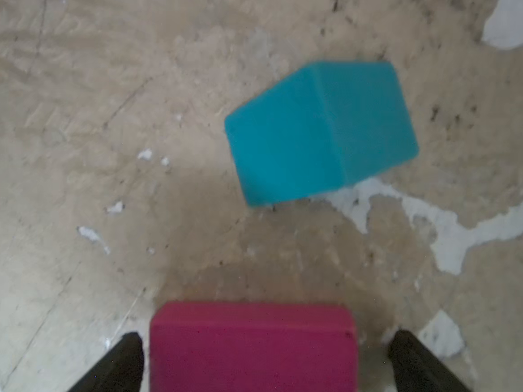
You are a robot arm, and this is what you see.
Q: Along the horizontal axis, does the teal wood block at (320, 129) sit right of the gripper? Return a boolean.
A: True
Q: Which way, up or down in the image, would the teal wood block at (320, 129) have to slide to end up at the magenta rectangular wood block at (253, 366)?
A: Down.
